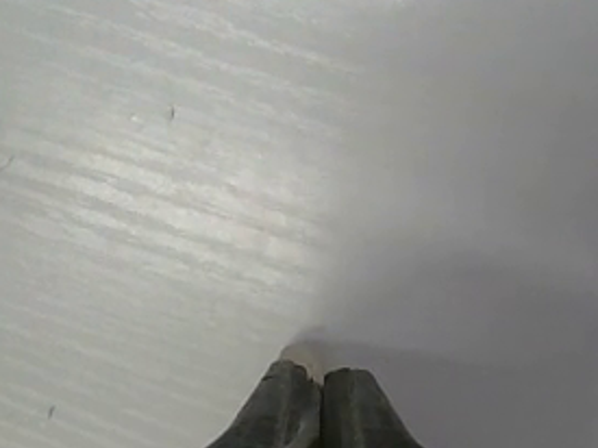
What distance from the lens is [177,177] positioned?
161 mm

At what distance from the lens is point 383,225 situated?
15.7 cm

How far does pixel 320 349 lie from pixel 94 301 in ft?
0.150

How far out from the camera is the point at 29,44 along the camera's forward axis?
0.525ft

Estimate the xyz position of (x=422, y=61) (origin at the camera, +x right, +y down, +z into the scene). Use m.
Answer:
(0.022, -0.028, 0.149)

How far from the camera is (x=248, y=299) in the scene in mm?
165

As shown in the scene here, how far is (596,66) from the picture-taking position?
145 millimetres

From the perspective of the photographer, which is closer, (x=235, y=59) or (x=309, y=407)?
(x=309, y=407)

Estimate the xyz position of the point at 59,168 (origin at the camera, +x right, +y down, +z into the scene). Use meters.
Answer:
(-0.045, -0.010, 0.165)

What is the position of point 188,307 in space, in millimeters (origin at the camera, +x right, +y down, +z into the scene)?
(-22, 16, 168)

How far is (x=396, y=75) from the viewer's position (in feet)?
0.494

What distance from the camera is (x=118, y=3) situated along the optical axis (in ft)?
0.510

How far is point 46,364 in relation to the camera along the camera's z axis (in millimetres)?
176

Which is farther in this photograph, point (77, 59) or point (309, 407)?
point (77, 59)

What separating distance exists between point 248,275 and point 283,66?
0.040 m

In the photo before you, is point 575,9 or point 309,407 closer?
point 309,407

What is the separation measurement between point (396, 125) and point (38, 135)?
0.067m

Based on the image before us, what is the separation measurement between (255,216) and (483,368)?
5.2 centimetres

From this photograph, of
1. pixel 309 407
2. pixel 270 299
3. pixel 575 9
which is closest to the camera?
pixel 309 407

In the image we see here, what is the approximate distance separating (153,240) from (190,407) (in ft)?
0.116

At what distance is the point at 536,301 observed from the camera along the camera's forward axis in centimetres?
15.6

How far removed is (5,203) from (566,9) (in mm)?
110

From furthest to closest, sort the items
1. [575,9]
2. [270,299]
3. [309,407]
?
1. [270,299]
2. [575,9]
3. [309,407]
